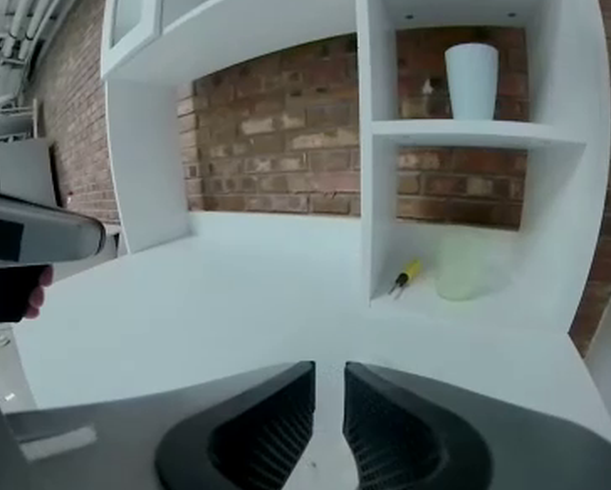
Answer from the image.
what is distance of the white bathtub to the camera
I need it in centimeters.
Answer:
Not in frame.
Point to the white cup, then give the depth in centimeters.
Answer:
(474, 79), 26.7cm
